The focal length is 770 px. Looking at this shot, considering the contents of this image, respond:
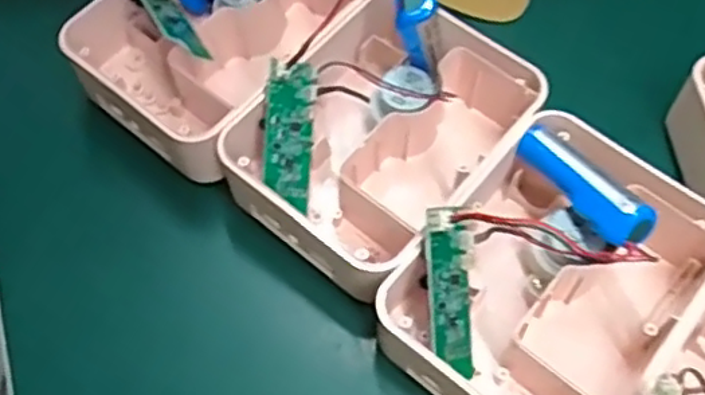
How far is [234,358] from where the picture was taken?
334 millimetres

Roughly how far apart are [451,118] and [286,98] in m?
0.087

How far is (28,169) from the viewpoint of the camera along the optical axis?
0.356m

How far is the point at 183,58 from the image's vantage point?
363 millimetres

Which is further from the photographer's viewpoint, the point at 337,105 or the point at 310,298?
the point at 337,105

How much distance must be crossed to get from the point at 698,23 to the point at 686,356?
0.224m

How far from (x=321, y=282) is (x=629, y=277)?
0.448ft

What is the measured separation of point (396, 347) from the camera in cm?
31.4

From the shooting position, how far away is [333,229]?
1.155 ft

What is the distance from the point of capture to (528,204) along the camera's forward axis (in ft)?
1.165

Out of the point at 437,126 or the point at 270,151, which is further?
the point at 437,126

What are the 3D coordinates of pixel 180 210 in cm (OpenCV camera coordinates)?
(-8.0, 0.6, 35.8)

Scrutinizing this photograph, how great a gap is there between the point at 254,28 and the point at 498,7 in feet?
0.441

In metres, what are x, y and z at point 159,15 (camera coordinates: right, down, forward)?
(-0.087, -0.082, 0.346)

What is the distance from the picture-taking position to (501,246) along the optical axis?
34.9cm

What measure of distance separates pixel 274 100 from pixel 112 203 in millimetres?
90

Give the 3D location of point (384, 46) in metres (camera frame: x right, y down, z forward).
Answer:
(0.016, -0.076, 0.390)

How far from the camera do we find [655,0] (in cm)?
45.5

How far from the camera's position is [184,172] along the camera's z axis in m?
0.362

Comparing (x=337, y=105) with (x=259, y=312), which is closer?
(x=259, y=312)
